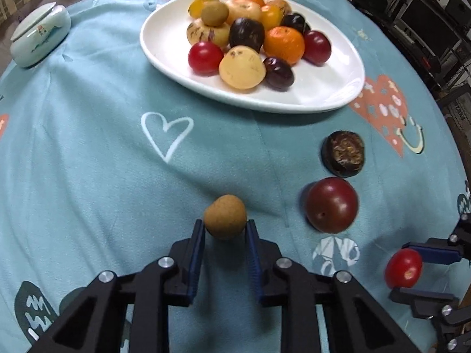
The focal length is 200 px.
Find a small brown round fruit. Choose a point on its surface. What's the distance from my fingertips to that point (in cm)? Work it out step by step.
Where the fingertips would meet: at (223, 226), depth ≈ 13.1 cm
Small brown round fruit: at (224, 217), depth ≈ 11.0 cm
Ahead = object depth - fingertip depth = 11.0 - 13.1 = -2.1 cm
Right of the fingertips ≈ 0.1 cm
Down from the fingertips ≈ -1.1 cm
Straight-line distance = √(ahead² + right² + down²) = √((-2.1)² + 0.1² + (-1.1)²) = 2.4 cm
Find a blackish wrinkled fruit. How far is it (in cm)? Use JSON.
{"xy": [342, 153], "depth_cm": 13.7}
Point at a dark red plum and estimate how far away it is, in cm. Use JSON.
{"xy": [332, 204], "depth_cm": 11.1}
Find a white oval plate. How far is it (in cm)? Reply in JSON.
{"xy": [321, 91], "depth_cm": 17.3}
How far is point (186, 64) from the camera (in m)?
0.17
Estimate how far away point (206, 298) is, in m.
0.11
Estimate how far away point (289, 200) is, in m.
0.14
